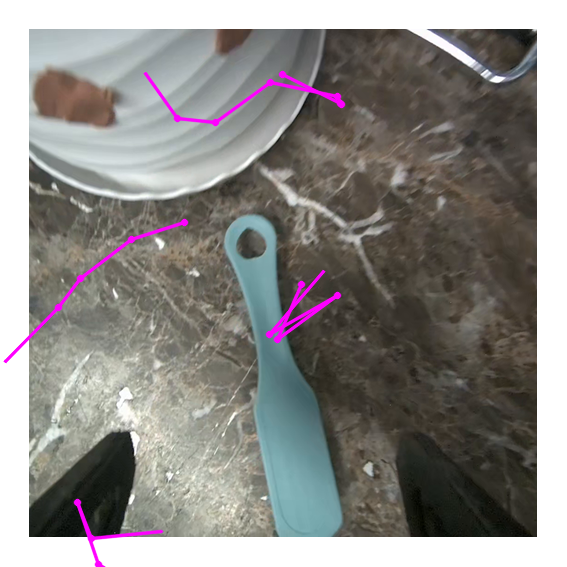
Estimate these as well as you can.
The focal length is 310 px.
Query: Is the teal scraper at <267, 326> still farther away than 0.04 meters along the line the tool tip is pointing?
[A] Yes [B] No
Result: [A]
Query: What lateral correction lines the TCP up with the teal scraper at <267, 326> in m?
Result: Right: 0.002 meters
